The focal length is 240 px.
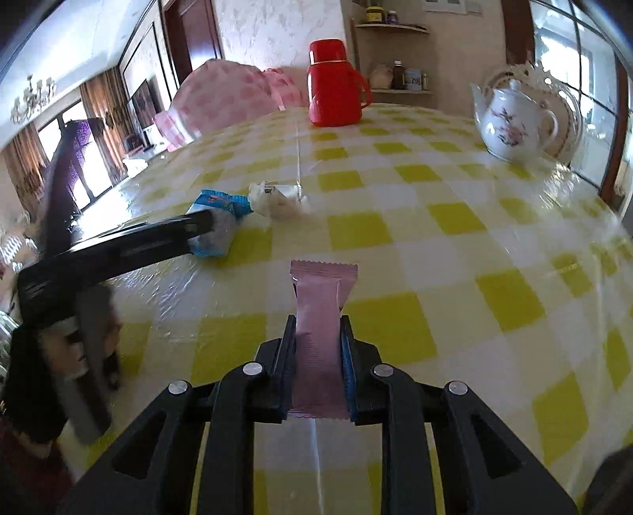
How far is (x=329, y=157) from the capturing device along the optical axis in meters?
0.381

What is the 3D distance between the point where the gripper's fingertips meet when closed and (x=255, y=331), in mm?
62

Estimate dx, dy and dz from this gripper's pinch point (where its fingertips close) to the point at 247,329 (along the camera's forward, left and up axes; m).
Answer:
(0.040, 0.054, -0.012)

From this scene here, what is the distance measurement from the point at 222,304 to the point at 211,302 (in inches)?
0.44

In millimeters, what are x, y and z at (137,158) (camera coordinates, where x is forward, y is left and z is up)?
(2625, 2708, 1565)

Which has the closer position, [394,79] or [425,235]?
[425,235]

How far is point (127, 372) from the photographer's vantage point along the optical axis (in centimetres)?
14.3

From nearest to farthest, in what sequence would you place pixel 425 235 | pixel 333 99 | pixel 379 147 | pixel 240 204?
pixel 425 235, pixel 240 204, pixel 379 147, pixel 333 99

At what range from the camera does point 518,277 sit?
16.4 centimetres

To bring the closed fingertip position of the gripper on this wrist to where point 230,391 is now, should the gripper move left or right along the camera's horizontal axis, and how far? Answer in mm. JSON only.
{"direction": "left", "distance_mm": 27}

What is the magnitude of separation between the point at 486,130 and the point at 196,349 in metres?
0.558

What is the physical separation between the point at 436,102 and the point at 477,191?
1131mm

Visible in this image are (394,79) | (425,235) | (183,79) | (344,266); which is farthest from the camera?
(183,79)

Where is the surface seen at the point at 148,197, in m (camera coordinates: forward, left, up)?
(0.399, 0.349, 0.135)

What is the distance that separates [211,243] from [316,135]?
15.49 inches

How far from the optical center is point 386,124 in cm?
51.1

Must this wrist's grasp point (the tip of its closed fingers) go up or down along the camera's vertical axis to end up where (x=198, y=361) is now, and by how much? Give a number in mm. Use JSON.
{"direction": "down", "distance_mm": 35}

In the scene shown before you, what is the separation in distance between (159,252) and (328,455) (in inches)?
6.16

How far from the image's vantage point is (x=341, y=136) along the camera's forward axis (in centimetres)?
46.2

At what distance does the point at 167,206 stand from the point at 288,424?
37.9cm

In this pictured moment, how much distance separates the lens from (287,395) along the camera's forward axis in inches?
2.79

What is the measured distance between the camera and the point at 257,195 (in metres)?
0.242

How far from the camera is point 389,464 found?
39mm

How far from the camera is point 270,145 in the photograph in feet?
1.564

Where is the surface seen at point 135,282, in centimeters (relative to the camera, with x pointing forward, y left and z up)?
(22.1, 21.0, -2.2)

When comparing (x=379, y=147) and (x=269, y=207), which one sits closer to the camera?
(x=269, y=207)
